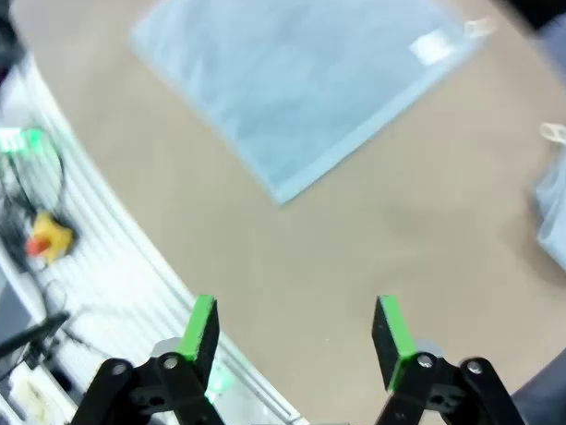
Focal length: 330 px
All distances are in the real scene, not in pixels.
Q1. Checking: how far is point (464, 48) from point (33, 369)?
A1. I get 1067 mm.

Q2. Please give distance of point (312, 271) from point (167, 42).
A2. They're about 353 mm apart.

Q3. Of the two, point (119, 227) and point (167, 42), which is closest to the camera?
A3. Point (167, 42), by the look of it.

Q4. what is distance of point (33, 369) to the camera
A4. Estimated at 599 mm.

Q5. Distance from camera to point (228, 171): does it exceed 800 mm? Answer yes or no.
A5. no

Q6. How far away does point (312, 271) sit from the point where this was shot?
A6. Around 390 mm.

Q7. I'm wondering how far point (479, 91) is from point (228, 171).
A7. It's about 326 mm.

